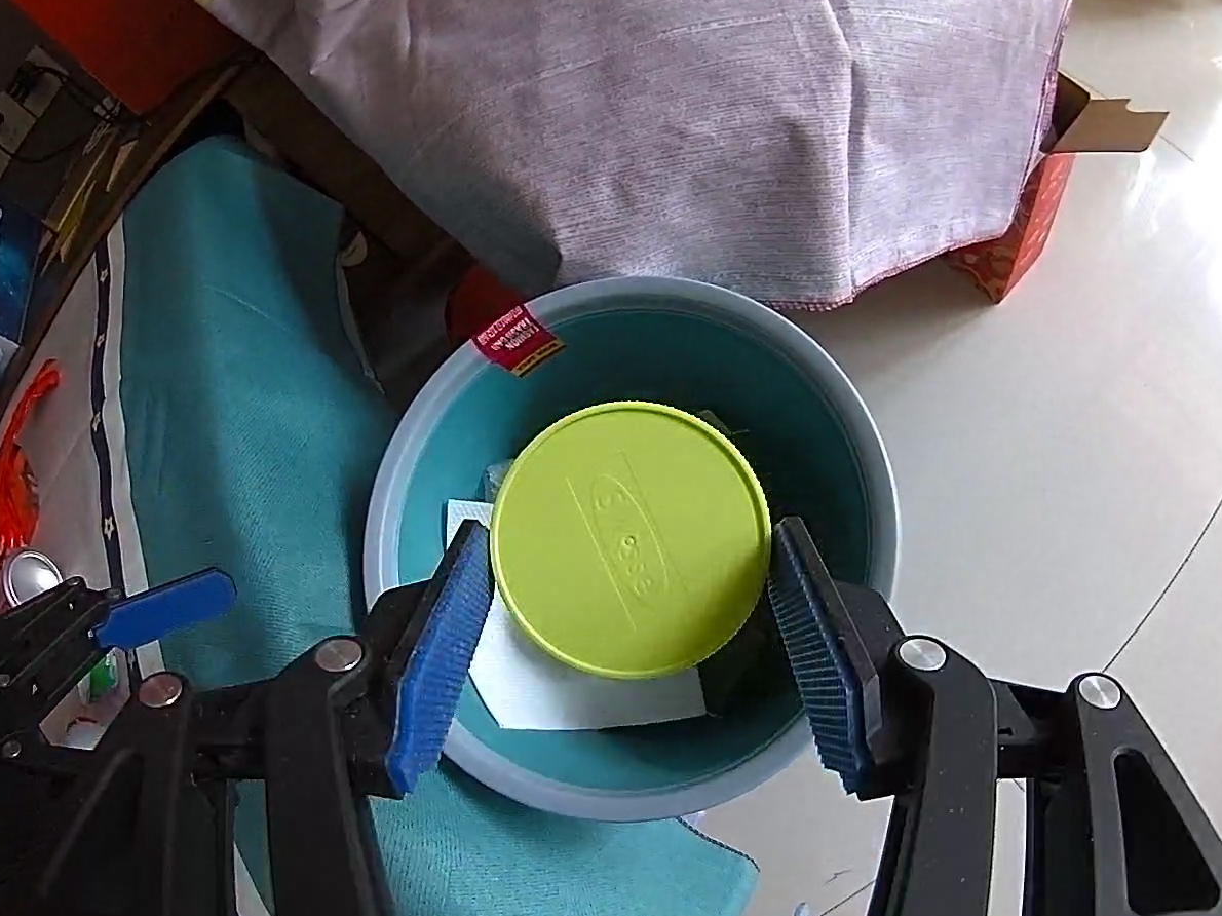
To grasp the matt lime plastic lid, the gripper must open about 5 cm.
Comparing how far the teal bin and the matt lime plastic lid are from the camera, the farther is the teal bin.
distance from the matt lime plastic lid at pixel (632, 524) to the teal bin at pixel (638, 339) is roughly 20 cm
